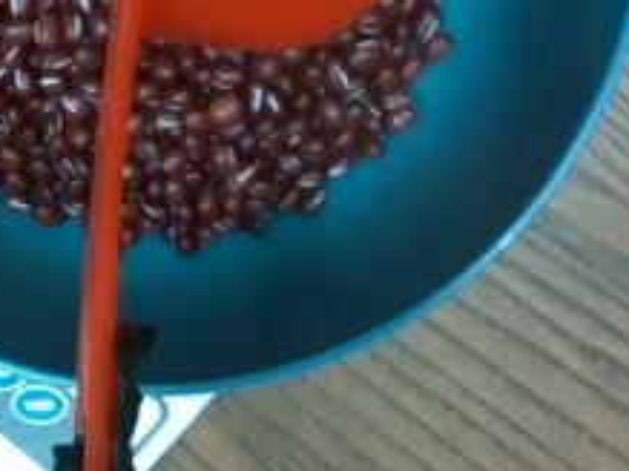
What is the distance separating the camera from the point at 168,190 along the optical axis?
0.211 metres

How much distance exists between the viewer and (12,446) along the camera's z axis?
9.74 inches

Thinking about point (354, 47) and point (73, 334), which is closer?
point (73, 334)

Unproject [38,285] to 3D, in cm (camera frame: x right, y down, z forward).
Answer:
(-5.9, 1.1, 19.4)

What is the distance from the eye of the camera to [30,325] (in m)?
0.176

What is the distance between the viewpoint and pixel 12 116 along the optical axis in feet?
0.676

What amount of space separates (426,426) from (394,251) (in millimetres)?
101

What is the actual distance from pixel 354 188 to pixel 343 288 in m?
0.037

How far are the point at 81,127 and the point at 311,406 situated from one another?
11.1cm

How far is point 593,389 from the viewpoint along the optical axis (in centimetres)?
27.8

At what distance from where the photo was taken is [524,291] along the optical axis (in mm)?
274

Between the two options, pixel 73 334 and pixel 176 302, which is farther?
pixel 176 302

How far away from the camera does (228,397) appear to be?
269 millimetres

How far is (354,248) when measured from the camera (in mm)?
201

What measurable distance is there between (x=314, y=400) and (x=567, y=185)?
9.0 cm

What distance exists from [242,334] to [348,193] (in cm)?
4.9

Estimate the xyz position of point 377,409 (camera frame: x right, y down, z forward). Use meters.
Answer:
(0.016, 0.049, 0.273)

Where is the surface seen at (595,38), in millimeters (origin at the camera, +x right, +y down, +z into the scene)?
(45, -33, 169)

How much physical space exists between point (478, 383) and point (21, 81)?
152 mm

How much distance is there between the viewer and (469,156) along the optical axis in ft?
0.634
